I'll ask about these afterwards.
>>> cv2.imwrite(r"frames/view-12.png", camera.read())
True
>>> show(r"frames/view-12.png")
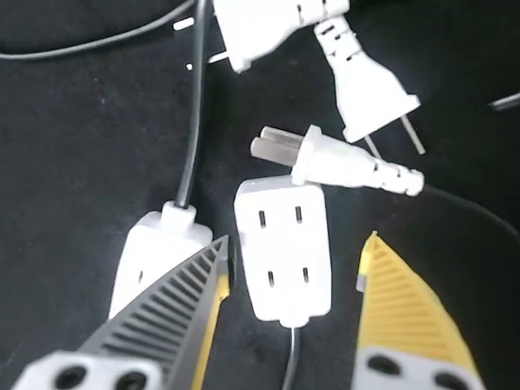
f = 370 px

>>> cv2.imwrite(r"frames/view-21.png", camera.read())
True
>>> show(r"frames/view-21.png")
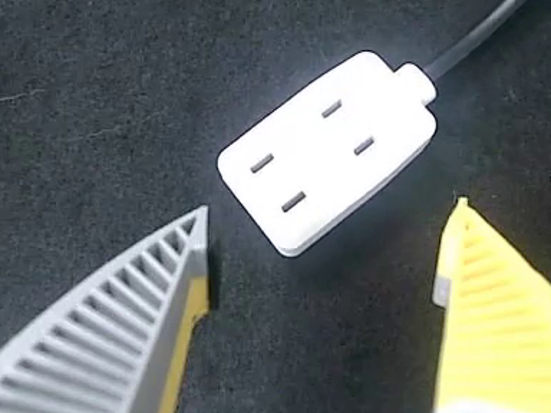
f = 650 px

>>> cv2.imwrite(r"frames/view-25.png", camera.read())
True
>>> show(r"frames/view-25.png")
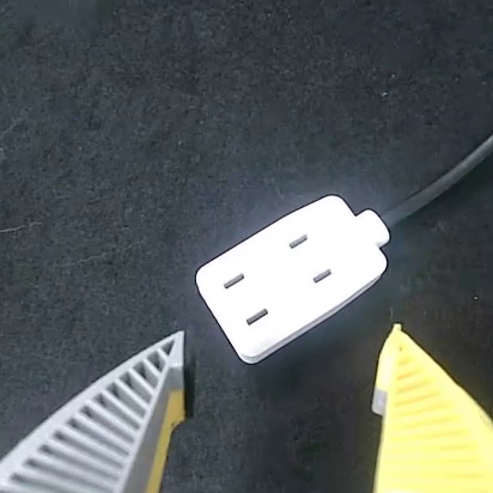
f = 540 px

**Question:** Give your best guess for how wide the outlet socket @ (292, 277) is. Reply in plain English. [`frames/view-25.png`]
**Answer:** 3.0 cm wide.

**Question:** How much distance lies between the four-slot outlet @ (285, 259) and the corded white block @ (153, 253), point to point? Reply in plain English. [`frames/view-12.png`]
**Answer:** approx 4.6 cm

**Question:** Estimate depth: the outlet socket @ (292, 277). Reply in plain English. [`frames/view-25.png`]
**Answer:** The camera is 15.1 cm from the outlet socket @ (292, 277).

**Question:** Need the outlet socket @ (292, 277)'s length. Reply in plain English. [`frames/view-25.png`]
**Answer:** 5.5 cm end to end.

